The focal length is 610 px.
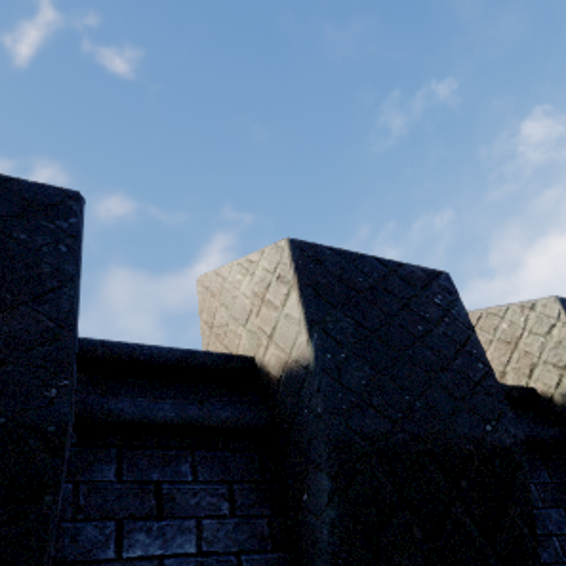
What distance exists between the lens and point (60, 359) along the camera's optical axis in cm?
252

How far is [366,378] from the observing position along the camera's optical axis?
3343mm

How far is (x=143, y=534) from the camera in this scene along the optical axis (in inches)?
114

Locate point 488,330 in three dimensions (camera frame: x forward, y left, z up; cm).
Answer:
(546, -177, -36)

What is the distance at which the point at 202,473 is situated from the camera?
3.18 m

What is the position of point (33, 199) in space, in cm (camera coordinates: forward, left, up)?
(285, 118, 41)

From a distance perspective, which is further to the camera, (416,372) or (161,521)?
(416,372)

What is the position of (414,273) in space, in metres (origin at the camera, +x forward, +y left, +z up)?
(4.10, -0.87, 0.09)

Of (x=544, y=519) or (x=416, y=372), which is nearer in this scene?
(x=416, y=372)

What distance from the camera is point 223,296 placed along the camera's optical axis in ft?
14.0

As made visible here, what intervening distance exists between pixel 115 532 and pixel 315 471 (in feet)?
3.01

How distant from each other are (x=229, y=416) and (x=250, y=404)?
0.21 m

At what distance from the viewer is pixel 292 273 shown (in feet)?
11.6

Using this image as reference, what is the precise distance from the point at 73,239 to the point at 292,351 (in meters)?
1.30

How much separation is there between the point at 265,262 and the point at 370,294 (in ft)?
2.18

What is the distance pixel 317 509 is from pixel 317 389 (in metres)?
0.51

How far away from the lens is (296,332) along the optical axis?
3.41 meters

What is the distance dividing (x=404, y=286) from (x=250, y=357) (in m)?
1.07

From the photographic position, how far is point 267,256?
12.5 ft

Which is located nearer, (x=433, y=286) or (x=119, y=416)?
(x=119, y=416)

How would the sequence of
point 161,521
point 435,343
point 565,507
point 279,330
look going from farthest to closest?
1. point 565,507
2. point 435,343
3. point 279,330
4. point 161,521

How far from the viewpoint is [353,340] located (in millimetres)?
3448

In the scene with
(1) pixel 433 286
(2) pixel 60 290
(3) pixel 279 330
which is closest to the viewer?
(2) pixel 60 290
